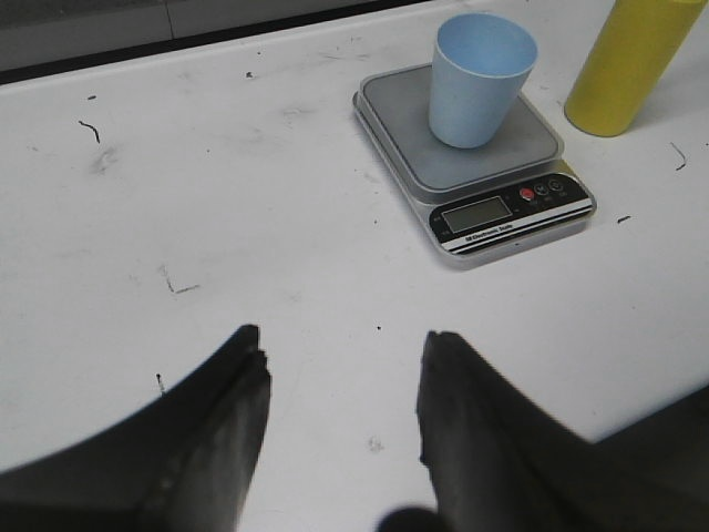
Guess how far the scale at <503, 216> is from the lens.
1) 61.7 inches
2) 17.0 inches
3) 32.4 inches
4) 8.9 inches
2
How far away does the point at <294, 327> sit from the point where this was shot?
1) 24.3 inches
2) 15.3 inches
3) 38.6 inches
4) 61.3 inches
2
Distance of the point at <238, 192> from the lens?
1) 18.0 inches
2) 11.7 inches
1
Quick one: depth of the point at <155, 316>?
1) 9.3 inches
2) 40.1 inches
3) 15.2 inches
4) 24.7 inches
3
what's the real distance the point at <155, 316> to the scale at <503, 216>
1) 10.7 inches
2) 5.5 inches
1
